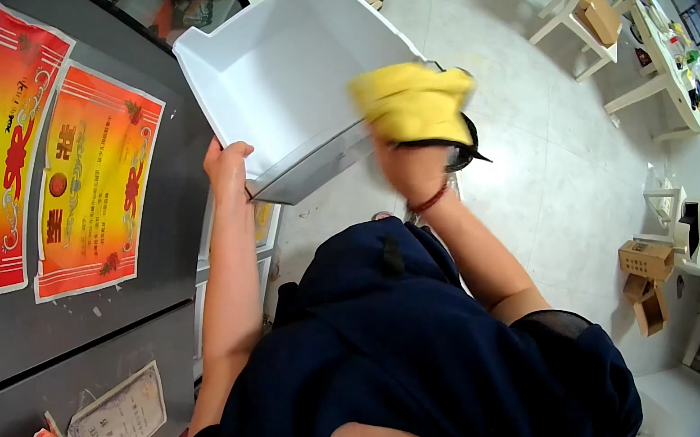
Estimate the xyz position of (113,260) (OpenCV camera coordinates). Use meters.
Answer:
(-0.352, 0.058, 0.298)

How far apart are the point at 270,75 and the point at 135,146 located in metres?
0.331

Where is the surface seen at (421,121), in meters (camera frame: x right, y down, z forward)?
(0.075, -0.102, 0.272)

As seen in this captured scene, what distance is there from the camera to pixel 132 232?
0.339 metres

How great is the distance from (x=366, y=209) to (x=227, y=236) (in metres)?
1.315

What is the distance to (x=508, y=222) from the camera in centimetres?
134.2

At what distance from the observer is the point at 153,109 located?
326mm

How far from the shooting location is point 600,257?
4.121ft

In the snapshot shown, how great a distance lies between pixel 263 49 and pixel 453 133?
1.515 ft

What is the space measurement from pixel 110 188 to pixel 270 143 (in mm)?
337

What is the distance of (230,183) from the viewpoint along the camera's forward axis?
31.9cm

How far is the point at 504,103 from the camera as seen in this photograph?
1.358m

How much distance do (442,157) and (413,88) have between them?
88 mm

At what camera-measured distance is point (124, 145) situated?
28.7cm

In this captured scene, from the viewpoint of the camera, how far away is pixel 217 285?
312 mm

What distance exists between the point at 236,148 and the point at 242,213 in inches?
3.48

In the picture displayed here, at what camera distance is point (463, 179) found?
1322mm

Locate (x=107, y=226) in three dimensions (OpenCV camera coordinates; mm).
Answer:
(-343, 7, 282)
